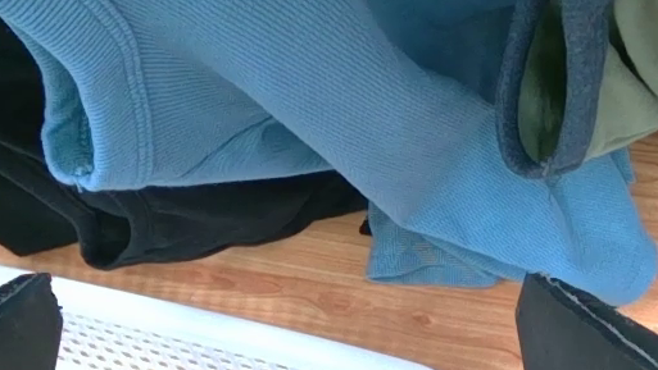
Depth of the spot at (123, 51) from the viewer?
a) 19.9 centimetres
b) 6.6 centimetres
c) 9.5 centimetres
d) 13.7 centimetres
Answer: a
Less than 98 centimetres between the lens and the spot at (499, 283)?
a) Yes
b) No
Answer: a
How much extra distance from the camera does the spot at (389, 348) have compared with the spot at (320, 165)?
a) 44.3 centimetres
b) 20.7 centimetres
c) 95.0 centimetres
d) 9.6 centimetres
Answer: d
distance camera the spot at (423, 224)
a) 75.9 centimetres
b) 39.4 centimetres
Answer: b
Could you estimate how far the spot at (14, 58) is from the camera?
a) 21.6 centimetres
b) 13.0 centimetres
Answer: a
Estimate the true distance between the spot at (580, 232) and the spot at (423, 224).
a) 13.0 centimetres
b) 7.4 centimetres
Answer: b
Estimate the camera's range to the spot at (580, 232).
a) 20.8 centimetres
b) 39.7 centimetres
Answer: b
